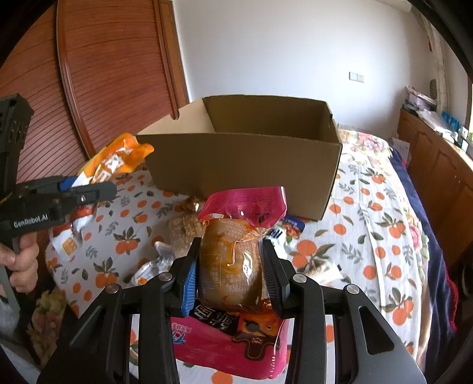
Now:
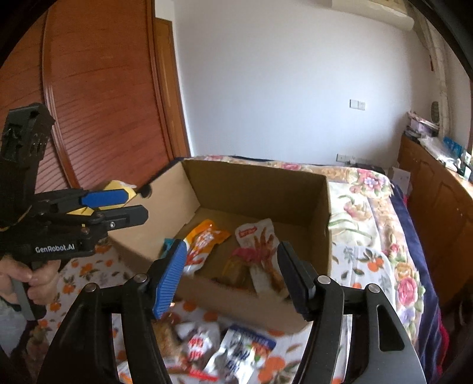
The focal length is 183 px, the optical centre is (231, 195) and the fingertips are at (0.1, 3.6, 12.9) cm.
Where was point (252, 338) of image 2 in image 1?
[282, 220]
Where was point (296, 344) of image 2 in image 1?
[322, 230]
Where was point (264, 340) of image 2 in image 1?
[293, 221]
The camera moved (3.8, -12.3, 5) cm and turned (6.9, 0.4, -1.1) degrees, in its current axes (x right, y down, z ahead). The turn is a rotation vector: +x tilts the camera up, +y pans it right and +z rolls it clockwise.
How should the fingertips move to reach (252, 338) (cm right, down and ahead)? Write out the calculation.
Same point in image 1: (282, 220)
Lens distortion: too large to triangulate
Depth ~ 18.0 cm
Right of the camera ~ 2.6 cm
Down from the camera ~ 18.5 cm
Offset = (right, down, depth) - fingertips = (2.6, 18.5, 18.0) - (0.1, 3.6, 12.9) = (2.5, 14.9, 5.1) cm
Between the fingers? no
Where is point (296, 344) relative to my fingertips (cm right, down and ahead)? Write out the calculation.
Same point in image 1: (322, 230)
Lens distortion: too large to triangulate
Depth ~ 17.2 cm
Right of the camera ~ 8.7 cm
Down from the camera ~ 20.1 cm
Offset = (right, down, depth) - fingertips = (8.7, 20.1, 17.2) - (0.1, 3.6, 12.9) = (8.6, 16.5, 4.3) cm
Between the fingers? no
